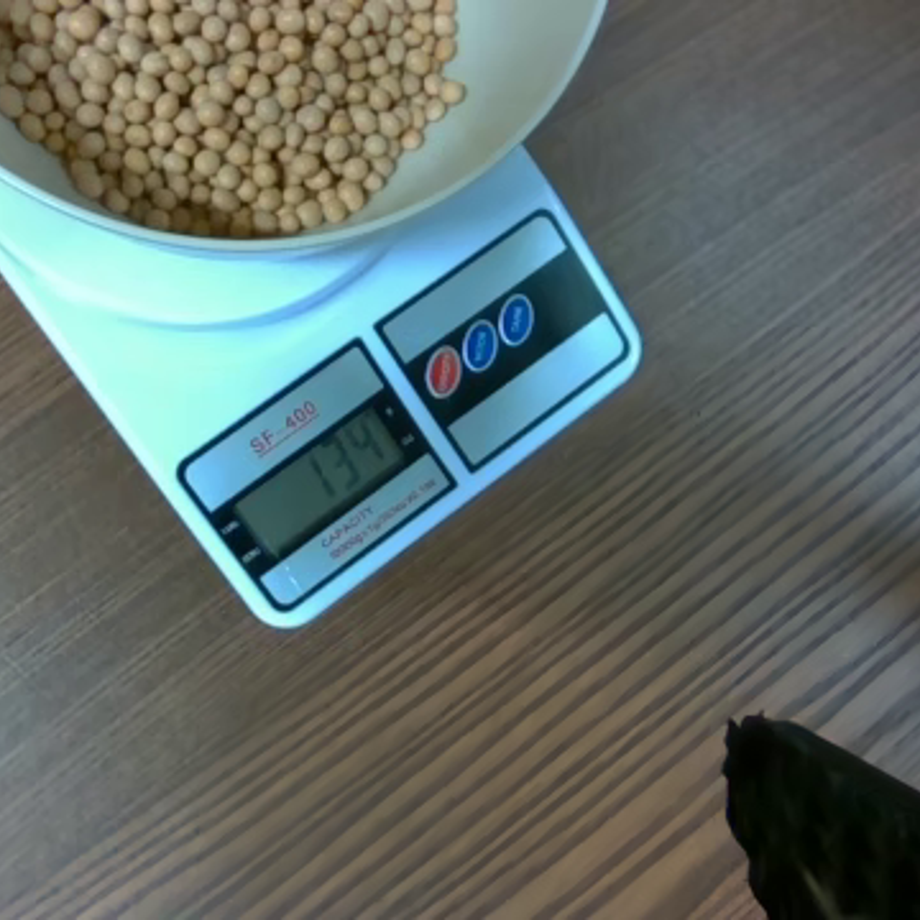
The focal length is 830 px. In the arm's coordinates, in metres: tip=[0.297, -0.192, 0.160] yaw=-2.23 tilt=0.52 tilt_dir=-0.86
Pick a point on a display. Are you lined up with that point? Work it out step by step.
Display: at (348, 461)
Where the gripper would land: (301, 597)
Offset right in the picture ~ 0.014 m
Offset up in the picture ~ 0.042 m
Picture right, in the arm's axes = (cos(yaw), sin(yaw)) = (cos(-2.23), sin(-2.23)) = (-0.612, -0.790)
Picture up, in the arm's axes = (-sin(yaw), cos(yaw)) = (0.790, -0.612)
Move = offset right * picture right + offset up * picture up = 0.014 * (-0.612, -0.790) + 0.042 * (0.790, -0.612) = (0.025, -0.037) m
New position = tip + move = (0.297, -0.192) + (0.025, -0.037) = (0.322, -0.229) m
Distance to move = sqrt(0.025**2 + (-0.037)**2) = 0.045 m
Lined up (within 0.02 m)? 0.045 >= 0.02, so no
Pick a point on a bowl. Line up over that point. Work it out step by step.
Bowl: at (525, 37)
Where the gripper would land: (301, 597)
Offset right in the picture ~ 0.052 m
Offset up in the picture ~ 0.148 m
Picture right, in the arm's axes = (cos(yaw), sin(yaw)) = (cos(-2.23), sin(-2.23)) = (-0.612, -0.790)
Picture up, in the arm's axes = (-sin(yaw), cos(yaw)) = (0.790, -0.612)
Move = offset right * picture right + offset up * picture up = 0.052 * (-0.612, -0.790) + 0.148 * (0.790, -0.612) = (0.085, -0.132) m
New position = tip + move = (0.297, -0.192) + (0.085, -0.132) = (0.382, -0.324) m
Distance to move = sqrt(0.085**2 + (-0.132)**2) = 0.157 m
Already lined up (within 0.02 m)? 0.157 >= 0.02, so no
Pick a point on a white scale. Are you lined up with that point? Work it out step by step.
White scale: at (320, 417)
Where the gripper would land: (301, 597)
Offset right in the picture ~ 0.005 m
Offset up in the picture ~ 0.054 m
Picture right, in the arm's axes = (cos(yaw), sin(yaw)) = (cos(-2.23), sin(-2.23)) = (-0.612, -0.790)
Picture up, in the arm's axes = (-sin(yaw), cos(yaw)) = (0.790, -0.612)
Move = offset right * picture right + offset up * picture up = 0.005 * (-0.612, -0.790) + 0.054 * (0.790, -0.612) = (0.040, -0.037) m
New position = tip + move = (0.297, -0.192) + (0.040, -0.037) = (0.337, -0.229) m
Distance to move = sqrt(0.040**2 + (-0.037)**2) = 0.054 m
Lined up (within 0.02 m)? 0.054 >= 0.02, so no
